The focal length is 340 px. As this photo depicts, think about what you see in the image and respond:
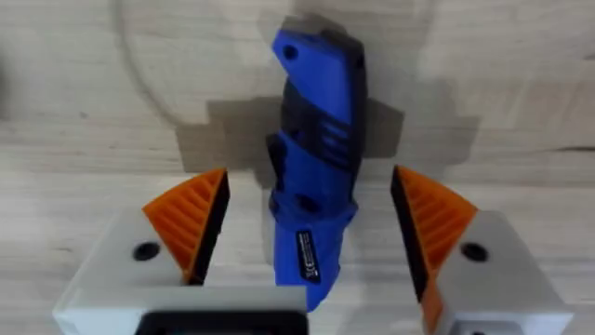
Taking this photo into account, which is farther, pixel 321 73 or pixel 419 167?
pixel 419 167

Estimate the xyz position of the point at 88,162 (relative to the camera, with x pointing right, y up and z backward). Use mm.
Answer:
(-138, 0, -220)

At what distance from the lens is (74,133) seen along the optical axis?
0.681ft

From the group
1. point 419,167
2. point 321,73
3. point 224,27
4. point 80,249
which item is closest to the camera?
point 321,73

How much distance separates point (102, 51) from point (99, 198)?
10.7 cm

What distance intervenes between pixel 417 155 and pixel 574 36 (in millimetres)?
106

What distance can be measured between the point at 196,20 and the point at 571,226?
1.029ft

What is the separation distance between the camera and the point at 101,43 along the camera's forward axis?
0.178 metres

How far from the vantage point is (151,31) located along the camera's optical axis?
0.176 m

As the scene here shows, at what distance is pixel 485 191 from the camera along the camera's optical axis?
0.817 feet

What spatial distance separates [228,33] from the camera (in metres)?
0.179

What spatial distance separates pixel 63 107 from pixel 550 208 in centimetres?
34.3

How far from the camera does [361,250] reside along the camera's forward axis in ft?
0.918

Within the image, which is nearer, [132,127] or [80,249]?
[132,127]

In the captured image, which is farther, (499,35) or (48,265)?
(48,265)

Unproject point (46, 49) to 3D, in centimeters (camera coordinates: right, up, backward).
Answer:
(-13.5, 5.9, -17.9)

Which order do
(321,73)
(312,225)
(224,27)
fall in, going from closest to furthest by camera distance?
1. (321,73)
2. (224,27)
3. (312,225)

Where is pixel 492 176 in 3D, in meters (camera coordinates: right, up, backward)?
(0.135, -0.010, -0.241)

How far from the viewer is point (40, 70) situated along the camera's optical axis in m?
0.185

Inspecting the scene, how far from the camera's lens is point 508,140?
0.224m

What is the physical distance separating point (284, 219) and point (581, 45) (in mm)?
196

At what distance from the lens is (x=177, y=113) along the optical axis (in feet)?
0.666

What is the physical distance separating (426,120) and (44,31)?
0.713ft
